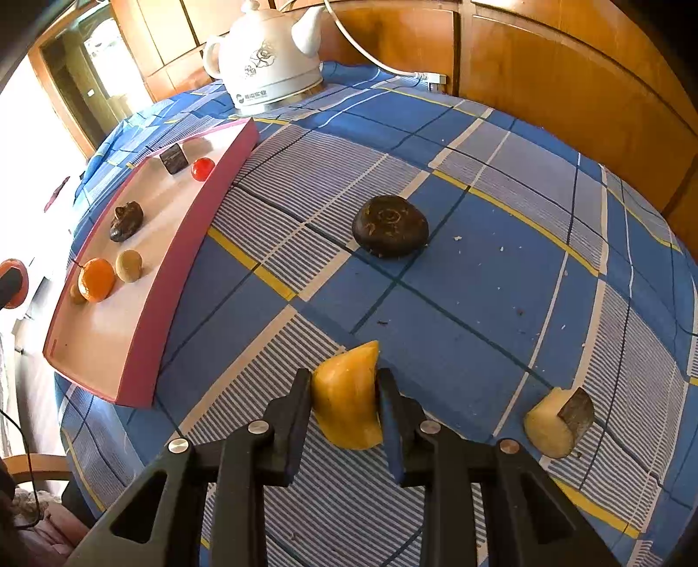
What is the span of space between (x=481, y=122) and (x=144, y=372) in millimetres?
399

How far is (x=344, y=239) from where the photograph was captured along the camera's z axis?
0.569 feet

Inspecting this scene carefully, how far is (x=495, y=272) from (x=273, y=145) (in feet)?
0.78

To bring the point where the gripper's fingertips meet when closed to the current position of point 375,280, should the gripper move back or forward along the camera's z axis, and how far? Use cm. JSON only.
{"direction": "forward", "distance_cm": 2.9}

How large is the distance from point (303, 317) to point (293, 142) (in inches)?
7.76

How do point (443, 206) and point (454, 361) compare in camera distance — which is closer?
point (454, 361)

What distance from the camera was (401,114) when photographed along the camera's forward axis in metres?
0.25

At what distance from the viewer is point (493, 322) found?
0.453 ft

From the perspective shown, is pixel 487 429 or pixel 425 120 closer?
pixel 487 429

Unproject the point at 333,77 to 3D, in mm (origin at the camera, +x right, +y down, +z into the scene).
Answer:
(-18, -398, 345)

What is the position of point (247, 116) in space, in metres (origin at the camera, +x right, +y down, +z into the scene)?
(-0.145, -0.284, 0.312)

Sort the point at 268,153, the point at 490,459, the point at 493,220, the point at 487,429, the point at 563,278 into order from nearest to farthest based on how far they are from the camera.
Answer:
the point at 490,459, the point at 487,429, the point at 563,278, the point at 493,220, the point at 268,153

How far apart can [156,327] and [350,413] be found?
13.1 centimetres

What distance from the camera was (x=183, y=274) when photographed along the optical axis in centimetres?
16.6

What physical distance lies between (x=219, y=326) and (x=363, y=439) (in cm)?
10.8

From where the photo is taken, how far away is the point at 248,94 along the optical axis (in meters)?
0.28

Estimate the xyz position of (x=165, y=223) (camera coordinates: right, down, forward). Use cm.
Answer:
(-17.2, -7.9, 20.9)

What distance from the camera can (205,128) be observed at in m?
0.32

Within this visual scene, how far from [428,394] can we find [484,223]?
12.7 centimetres

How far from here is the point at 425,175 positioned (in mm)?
195

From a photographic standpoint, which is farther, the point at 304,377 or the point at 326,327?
the point at 326,327

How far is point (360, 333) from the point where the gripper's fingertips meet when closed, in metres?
0.03

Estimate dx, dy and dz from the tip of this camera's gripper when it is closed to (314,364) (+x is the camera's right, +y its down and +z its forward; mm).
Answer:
(-17, -5, 9)

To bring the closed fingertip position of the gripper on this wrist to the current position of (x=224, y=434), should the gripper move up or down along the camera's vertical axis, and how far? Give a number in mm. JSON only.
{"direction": "down", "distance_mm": 34}

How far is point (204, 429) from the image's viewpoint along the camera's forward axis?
0.12m

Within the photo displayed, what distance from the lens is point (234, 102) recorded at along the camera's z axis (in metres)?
0.30

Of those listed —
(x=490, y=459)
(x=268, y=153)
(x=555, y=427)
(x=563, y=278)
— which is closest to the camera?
(x=490, y=459)
